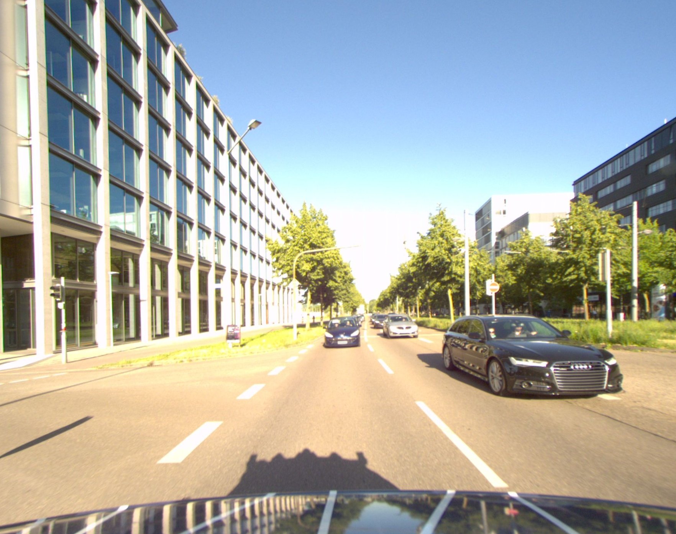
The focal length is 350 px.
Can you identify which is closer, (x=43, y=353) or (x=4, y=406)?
(x=4, y=406)

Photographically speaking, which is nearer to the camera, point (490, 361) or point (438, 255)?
point (490, 361)

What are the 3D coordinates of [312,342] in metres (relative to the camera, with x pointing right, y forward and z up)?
(-1.47, 20.23, -4.52)

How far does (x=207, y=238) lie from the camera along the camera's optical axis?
37142 millimetres

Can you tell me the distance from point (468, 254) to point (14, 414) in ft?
82.6

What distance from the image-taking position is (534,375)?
6.02 m

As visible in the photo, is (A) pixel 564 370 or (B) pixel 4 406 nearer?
(A) pixel 564 370

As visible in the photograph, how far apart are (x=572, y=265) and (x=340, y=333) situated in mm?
23926

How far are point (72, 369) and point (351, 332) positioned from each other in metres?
11.7

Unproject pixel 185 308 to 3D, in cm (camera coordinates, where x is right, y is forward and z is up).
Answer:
(-1506, 3402, -417)

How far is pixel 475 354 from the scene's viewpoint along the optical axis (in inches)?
271

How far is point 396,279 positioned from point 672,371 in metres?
52.1

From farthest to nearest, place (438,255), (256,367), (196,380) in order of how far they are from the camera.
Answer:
(438,255) → (256,367) → (196,380)

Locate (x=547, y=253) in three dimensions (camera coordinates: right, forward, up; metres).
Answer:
(22.43, 38.25, 1.26)

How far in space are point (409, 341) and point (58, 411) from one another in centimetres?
1612

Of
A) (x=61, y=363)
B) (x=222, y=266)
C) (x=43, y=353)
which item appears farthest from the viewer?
(x=222, y=266)

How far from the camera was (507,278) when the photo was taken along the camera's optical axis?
160ft

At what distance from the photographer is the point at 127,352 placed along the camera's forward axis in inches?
727

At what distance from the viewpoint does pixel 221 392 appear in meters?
7.56

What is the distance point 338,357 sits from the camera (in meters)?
13.4

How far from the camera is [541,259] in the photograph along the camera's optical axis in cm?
3796

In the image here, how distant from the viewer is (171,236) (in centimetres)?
2954

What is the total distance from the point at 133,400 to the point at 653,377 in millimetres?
11788
